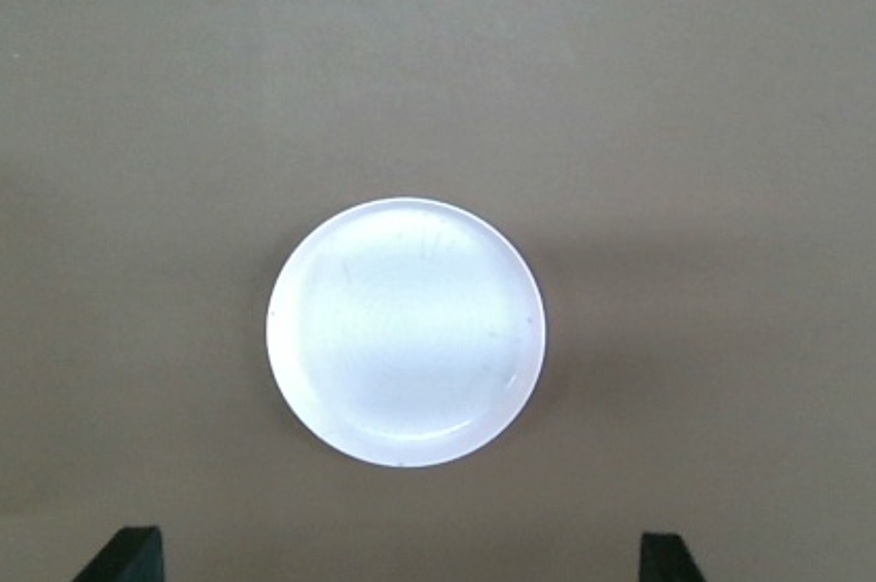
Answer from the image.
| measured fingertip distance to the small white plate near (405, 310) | 390mm |
